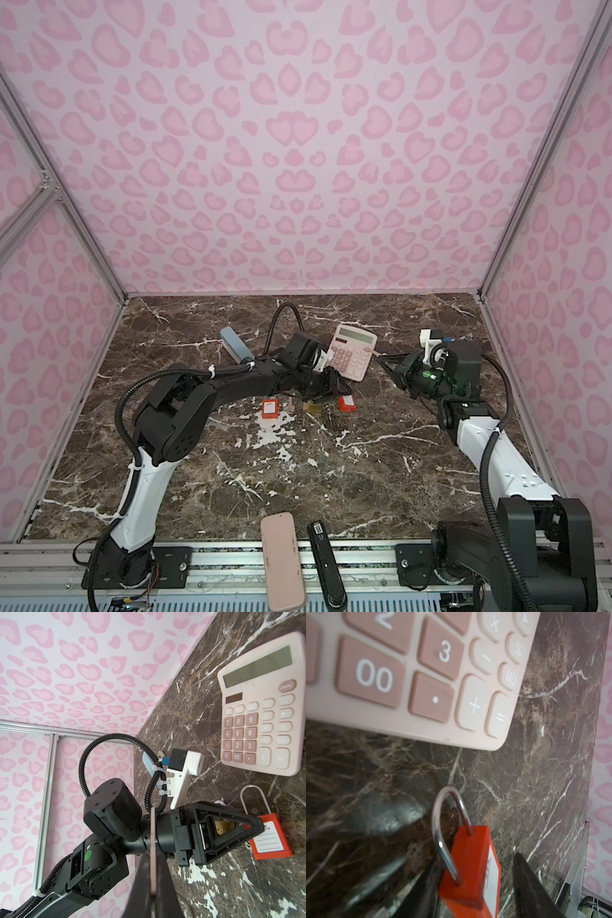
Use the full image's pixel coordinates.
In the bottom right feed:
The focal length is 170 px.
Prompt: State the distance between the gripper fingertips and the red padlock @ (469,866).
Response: 8 mm

